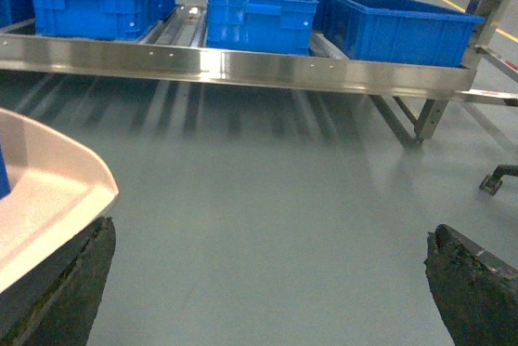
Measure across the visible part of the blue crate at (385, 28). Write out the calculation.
Actual span ≈ 50.0 cm
Opposite edges: (325, 23), (470, 36)
Span in the image = √((470 - 325)² + (36 - 23)²) = 146 px
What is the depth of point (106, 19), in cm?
111.9
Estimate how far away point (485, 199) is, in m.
1.171
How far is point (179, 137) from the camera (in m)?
1.258
